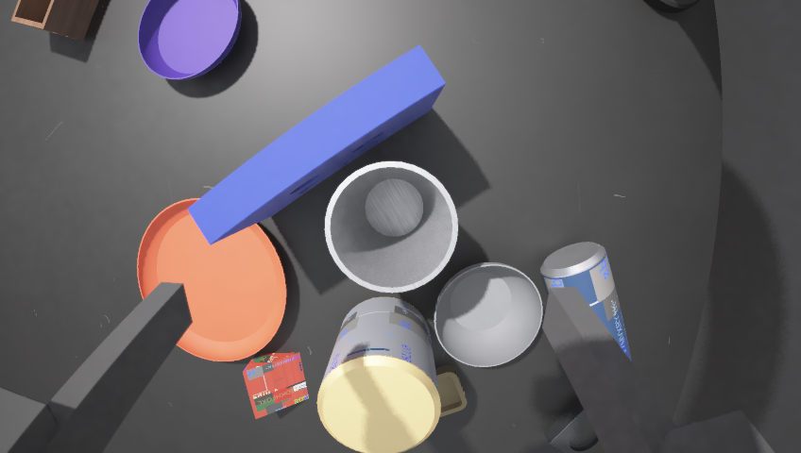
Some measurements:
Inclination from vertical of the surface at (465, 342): 30 deg
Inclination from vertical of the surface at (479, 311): 90 deg
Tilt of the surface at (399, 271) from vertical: 7 deg
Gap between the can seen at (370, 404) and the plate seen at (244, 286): 0.046 m
